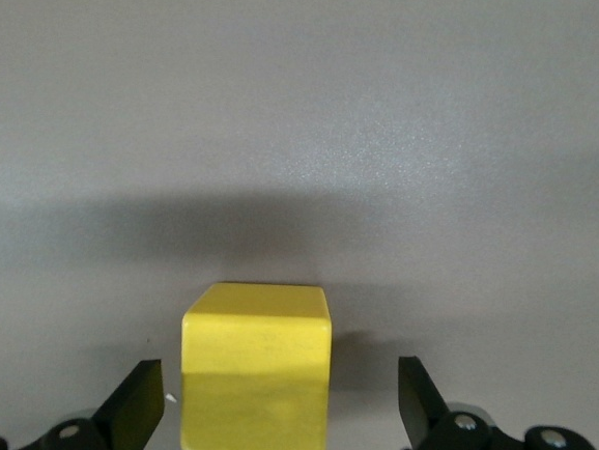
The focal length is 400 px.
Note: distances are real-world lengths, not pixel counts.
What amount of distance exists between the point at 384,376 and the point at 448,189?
0.091m

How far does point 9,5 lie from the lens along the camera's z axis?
173 millimetres

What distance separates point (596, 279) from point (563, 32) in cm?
11.2

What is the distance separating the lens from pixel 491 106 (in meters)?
0.175

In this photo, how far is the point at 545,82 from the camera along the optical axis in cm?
17.4

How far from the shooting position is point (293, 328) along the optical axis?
0.139 meters

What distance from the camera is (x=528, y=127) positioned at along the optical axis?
6.91 inches

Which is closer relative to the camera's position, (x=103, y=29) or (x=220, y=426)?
(x=220, y=426)

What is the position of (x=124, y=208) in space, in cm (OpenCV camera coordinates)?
(-7.8, -0.7, 18.1)

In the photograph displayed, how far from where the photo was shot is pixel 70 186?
18.0 cm

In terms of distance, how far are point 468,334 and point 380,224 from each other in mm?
66

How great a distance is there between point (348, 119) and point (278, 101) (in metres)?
0.032

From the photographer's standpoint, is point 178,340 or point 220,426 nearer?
point 220,426

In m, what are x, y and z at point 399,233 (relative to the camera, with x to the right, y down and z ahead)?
(0.045, 0.004, 0.180)

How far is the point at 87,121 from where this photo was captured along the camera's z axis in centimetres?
17.7

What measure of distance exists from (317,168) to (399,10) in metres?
0.077

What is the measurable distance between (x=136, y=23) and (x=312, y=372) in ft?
0.532

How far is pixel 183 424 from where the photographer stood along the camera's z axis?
5.55 inches

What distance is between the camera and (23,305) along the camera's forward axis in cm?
18.4

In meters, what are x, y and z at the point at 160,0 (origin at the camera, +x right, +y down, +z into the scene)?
(-0.061, -0.098, 0.173)
